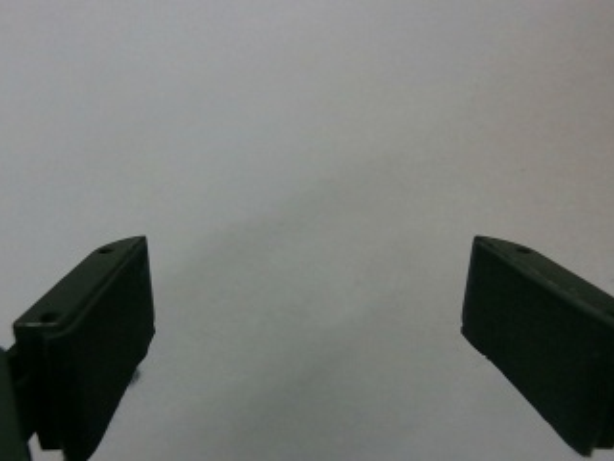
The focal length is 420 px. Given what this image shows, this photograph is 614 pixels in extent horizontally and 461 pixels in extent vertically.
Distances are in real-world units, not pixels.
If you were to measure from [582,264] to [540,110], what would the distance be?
0.09 m

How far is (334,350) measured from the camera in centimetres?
15.6

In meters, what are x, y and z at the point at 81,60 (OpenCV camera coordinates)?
(-0.149, -0.112, 0.264)

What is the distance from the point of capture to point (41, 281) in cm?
17.9

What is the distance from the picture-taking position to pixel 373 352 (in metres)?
0.15

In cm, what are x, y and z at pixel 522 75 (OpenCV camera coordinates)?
(11.3, -8.1, 22.6)

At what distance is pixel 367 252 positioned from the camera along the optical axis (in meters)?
0.18

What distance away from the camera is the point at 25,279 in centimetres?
18.0

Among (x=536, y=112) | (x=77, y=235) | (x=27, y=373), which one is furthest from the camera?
(x=536, y=112)

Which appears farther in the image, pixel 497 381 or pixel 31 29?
pixel 31 29

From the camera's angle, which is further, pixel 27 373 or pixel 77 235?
pixel 77 235

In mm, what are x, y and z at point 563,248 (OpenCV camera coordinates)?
(101, 7, 172)

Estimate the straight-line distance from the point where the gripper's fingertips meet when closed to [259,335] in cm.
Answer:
6.1

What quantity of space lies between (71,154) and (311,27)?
0.16m

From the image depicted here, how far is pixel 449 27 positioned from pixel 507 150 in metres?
0.10

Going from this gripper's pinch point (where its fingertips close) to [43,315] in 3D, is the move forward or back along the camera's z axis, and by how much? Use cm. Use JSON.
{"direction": "back", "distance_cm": 4.9}

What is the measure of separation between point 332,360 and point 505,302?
8.1 cm

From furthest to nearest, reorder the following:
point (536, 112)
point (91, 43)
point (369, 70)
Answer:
point (91, 43)
point (369, 70)
point (536, 112)

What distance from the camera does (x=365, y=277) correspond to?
0.17 meters

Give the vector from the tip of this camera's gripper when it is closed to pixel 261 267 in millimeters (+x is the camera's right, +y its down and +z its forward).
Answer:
(-20, 8, 62)

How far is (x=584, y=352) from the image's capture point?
0.07 meters

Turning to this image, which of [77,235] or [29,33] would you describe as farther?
[29,33]

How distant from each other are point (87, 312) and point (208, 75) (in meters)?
0.21

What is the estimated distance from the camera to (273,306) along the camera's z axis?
6.57 inches

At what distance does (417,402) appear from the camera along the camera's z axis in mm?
146

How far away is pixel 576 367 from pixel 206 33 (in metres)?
0.27

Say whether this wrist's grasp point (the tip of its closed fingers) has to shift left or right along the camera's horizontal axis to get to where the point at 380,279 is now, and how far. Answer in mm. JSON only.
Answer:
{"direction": "right", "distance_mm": 28}
